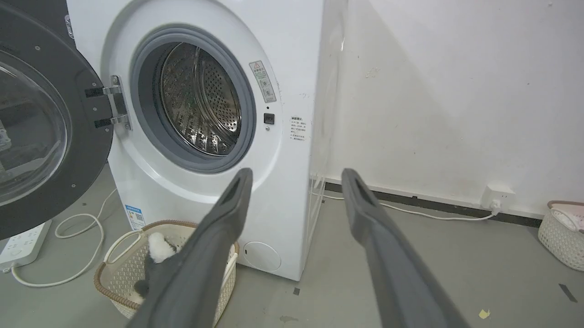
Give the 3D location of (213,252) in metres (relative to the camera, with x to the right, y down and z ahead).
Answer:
(-0.025, 0.029, 0.071)

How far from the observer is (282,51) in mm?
390

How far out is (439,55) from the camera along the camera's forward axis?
75.0cm

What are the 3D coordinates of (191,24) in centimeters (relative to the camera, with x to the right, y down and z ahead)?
(-19.4, -27.1, 43.3)

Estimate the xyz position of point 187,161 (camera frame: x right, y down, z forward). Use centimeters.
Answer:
(-27.4, -0.3, 59.6)

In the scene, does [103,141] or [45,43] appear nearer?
[45,43]

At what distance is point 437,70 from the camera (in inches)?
30.35

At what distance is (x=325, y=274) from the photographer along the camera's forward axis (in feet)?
2.237

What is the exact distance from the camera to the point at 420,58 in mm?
770

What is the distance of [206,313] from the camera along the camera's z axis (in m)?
0.062

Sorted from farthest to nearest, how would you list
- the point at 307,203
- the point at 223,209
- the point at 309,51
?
the point at 307,203
the point at 309,51
the point at 223,209

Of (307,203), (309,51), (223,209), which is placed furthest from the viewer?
(307,203)

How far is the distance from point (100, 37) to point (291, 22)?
0.457 metres

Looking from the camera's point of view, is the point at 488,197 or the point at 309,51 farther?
the point at 488,197

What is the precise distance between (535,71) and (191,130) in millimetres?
1119

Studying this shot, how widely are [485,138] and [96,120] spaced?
122.5 centimetres

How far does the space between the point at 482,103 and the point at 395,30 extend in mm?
403

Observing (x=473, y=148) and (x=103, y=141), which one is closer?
(x=103, y=141)

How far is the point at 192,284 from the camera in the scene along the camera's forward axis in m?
0.061

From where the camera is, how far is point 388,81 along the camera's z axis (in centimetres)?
82.9

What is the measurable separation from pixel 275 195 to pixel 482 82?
31.83 inches

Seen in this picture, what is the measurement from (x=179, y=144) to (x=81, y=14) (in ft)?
1.188

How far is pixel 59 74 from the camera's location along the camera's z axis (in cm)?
44.3
